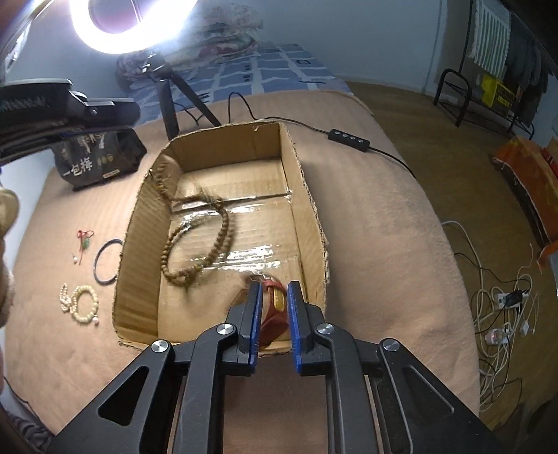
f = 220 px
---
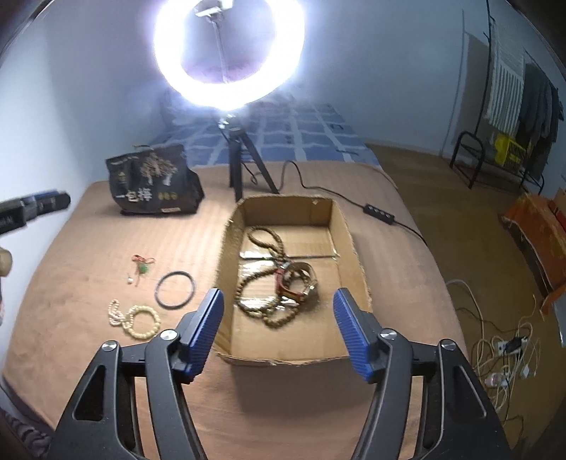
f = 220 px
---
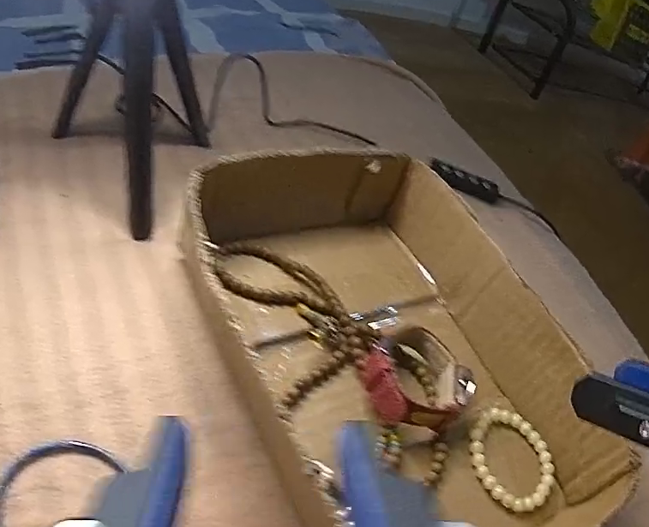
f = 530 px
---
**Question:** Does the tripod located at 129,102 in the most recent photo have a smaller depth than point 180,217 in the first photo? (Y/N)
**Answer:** N

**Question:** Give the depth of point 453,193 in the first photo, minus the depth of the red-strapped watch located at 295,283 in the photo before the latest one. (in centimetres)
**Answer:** 35.3 centimeters

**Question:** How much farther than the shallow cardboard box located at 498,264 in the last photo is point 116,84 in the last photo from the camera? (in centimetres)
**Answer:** about 12.0 centimeters

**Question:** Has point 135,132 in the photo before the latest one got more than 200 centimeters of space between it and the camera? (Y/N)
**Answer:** N

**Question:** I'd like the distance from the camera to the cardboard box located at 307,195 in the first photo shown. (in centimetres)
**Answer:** about 18.3 centimeters

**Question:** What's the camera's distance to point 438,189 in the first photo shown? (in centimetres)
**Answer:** about 68.3 centimeters

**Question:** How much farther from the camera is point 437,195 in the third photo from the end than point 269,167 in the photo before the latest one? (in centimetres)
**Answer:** 9.2 centimeters

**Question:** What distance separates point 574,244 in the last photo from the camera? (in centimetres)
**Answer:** about 112.9 centimeters

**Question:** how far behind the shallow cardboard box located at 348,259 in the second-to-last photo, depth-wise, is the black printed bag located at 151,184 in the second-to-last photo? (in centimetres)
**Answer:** about 11.3 centimeters

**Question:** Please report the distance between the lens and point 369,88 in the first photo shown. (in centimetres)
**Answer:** about 121.6 centimeters

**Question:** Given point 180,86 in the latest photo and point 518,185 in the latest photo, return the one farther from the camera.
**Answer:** point 518,185 in the latest photo

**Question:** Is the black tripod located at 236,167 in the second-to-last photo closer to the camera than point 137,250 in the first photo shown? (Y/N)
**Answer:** N

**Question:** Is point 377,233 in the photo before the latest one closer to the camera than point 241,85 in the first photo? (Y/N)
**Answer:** Y

